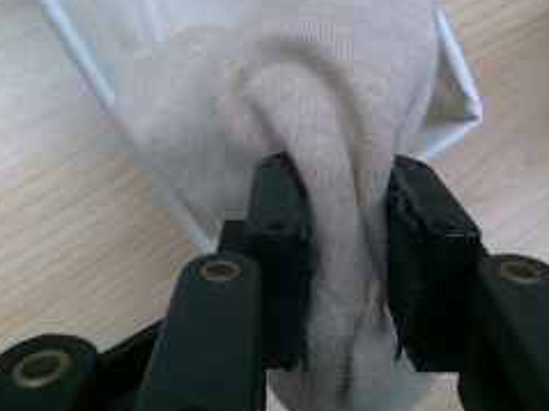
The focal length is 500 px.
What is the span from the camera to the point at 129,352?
73 mm

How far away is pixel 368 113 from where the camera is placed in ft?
0.33

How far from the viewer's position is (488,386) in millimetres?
73

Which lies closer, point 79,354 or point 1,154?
point 79,354

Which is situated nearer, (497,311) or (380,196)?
(497,311)

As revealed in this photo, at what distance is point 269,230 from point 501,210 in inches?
9.29

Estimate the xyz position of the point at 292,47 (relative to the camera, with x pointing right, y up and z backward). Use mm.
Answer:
(4, 35, -108)

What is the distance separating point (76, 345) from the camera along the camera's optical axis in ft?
0.21

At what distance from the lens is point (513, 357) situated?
0.202 feet

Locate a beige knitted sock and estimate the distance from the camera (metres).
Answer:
[320,109], 0.103 metres

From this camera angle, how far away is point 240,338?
0.06 m

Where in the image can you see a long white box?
[88,26]

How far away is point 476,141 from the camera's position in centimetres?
27.2

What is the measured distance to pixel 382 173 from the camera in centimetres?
10.0

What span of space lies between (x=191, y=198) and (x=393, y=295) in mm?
71

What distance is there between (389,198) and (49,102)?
0.19 meters

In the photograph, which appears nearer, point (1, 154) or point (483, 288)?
point (483, 288)

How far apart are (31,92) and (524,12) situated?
0.858 ft

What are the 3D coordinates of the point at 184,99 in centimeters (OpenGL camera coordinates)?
(-2.3, 2.7, -12.6)
